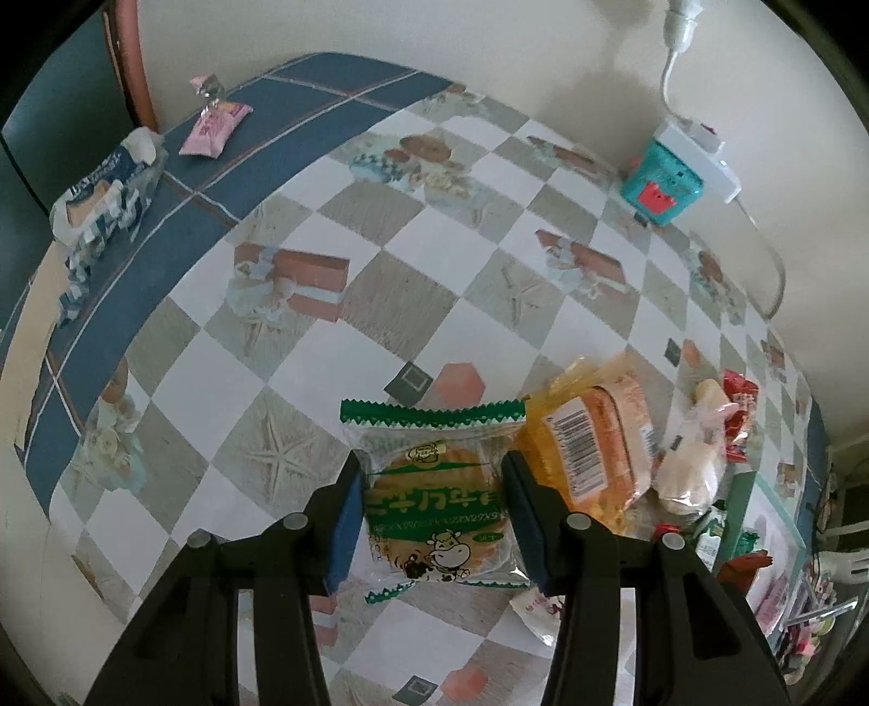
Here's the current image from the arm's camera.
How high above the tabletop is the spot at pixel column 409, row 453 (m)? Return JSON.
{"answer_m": 0.081}
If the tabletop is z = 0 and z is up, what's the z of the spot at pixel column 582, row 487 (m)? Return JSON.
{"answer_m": 0.047}
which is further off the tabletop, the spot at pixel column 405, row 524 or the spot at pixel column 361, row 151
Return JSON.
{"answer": "spot at pixel column 405, row 524"}
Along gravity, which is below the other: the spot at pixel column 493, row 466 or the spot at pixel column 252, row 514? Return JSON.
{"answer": "spot at pixel column 252, row 514"}
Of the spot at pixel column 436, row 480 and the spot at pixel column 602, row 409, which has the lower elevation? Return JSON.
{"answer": "spot at pixel column 602, row 409"}
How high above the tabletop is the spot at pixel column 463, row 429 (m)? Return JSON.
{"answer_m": 0.084}
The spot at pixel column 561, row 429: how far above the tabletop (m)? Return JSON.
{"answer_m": 0.049}
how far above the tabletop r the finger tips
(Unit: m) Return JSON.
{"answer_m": 0.059}
